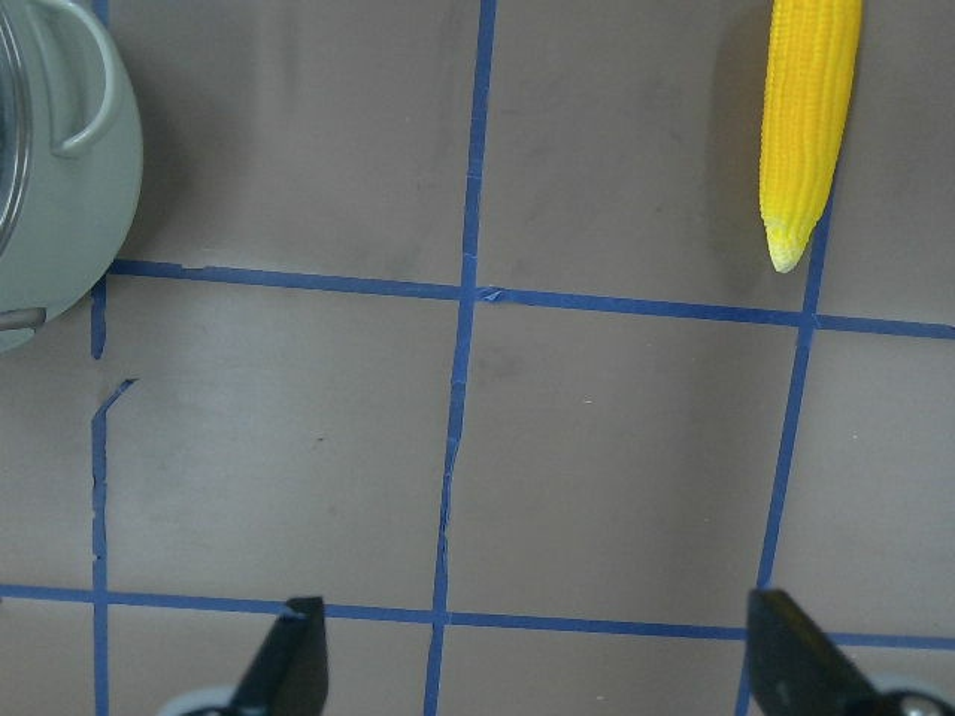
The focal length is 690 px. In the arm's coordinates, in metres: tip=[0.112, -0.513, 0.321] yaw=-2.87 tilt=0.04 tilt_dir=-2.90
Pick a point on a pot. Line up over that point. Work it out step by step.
Pot: at (70, 134)
Spot straight below the gripper: (482, 394)
Error right in the image: about -0.198 m
Error up in the image: about 0.151 m
Image right, in the arm's axes = (cos(yaw), sin(yaw)) = (cos(-2.87), sin(-2.87)) = (-0.963, -0.268)
Image up, in the arm's axes = (-sin(yaw), cos(yaw)) = (0.268, -0.963)
Move = error right * image right + error up * image up = -0.198 * (-0.963, -0.268) + 0.151 * (0.268, -0.963) = (0.231, -0.092) m
Target = tip + move = (0.112, -0.513) + (0.231, -0.092) = (0.343, -0.605) m
Length of the move = sqrt(0.231^2 + (-0.092)^2) = 0.249 m
Lined up to begin with (within 0.02 m)? 0.249 >= 0.02, so no
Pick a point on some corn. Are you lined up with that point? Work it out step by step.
Corn: at (813, 33)
Spot straight below the gripper: (482, 394)
Error right in the image: about 0.197 m
Error up in the image: about 0.219 m
Image right, in the arm's axes = (cos(yaw), sin(yaw)) = (cos(-2.87), sin(-2.87)) = (-0.963, -0.268)
Image up, in the arm's axes = (-sin(yaw), cos(yaw)) = (0.268, -0.963)
Move = error right * image right + error up * image up = 0.197 * (-0.963, -0.268) + 0.219 * (0.268, -0.963) = (-0.131, -0.264) m
Target = tip + move = (0.112, -0.513) + (-0.131, -0.264) = (-0.019, -0.777) m
Length of the move = sqrt((-0.131)^2 + (-0.264)^2) = 0.295 m
Lined up (within 0.02 m)? 0.295 >= 0.02, so no
